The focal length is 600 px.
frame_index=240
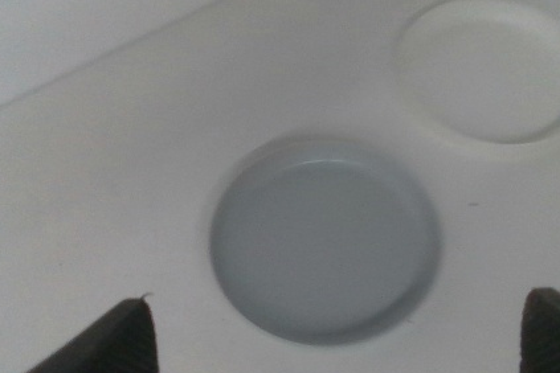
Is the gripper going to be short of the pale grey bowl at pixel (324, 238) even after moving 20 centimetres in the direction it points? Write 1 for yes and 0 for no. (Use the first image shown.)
1
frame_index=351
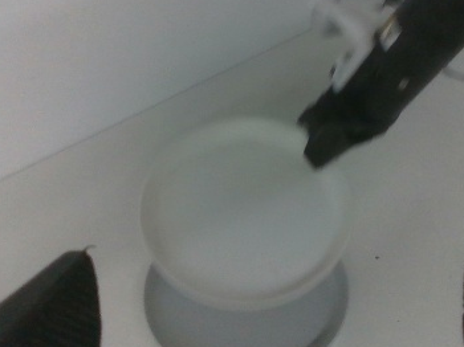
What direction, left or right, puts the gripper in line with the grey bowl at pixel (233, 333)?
left
